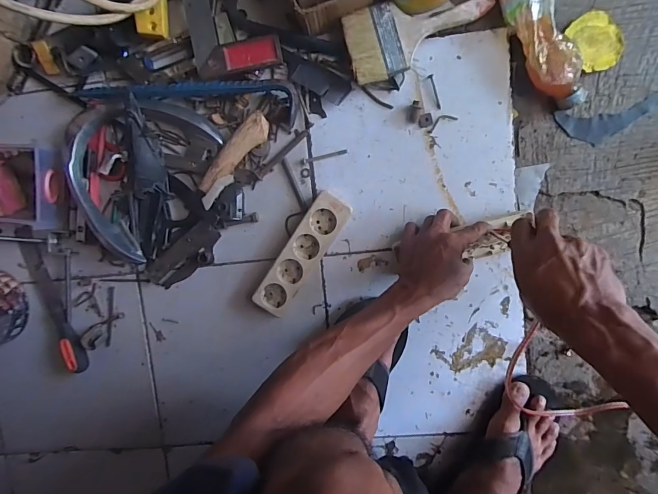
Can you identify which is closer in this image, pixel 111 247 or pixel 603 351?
pixel 603 351

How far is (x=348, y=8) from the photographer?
493mm

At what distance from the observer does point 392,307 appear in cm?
45.8

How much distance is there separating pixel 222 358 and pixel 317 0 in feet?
1.77

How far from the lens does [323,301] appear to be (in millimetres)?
591

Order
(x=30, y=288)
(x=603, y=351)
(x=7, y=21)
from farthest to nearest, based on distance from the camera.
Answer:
1. (x=30, y=288)
2. (x=7, y=21)
3. (x=603, y=351)

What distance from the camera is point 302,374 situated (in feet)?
1.33

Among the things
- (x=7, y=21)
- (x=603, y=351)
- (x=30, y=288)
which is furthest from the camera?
(x=30, y=288)

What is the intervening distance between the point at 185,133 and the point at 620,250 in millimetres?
660

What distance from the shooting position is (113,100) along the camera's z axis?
22.34 inches

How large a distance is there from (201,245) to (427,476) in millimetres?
504

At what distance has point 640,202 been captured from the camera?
542mm

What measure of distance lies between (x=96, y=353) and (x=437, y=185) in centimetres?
59.5

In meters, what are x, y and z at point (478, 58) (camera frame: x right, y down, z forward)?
(0.209, -0.263, 0.533)

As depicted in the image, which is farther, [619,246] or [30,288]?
[30,288]

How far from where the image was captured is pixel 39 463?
25.63 inches

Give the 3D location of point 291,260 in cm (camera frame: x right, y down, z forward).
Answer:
(-5.7, 2.0, 57.3)

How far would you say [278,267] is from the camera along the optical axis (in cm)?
56.5

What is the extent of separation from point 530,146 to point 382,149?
0.21 meters

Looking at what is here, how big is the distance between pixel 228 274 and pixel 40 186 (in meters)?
0.29

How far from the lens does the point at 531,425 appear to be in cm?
55.1

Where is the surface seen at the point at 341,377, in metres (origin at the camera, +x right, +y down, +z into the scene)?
(0.013, 0.144, 0.420)
